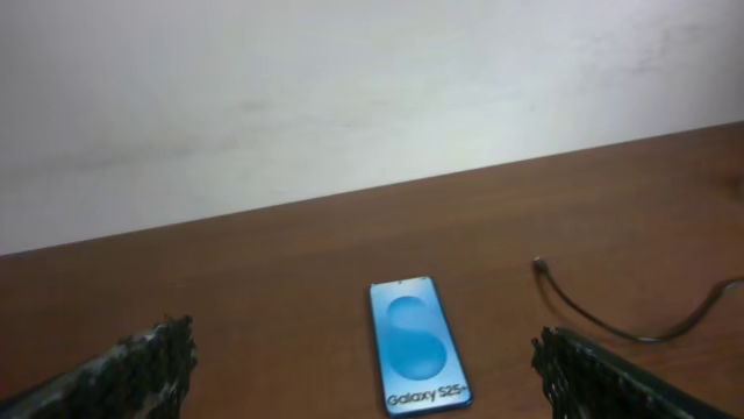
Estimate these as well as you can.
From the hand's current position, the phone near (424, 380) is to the right.
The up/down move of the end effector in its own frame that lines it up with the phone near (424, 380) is 212 millimetres down.
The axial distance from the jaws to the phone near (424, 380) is 165 millimetres.
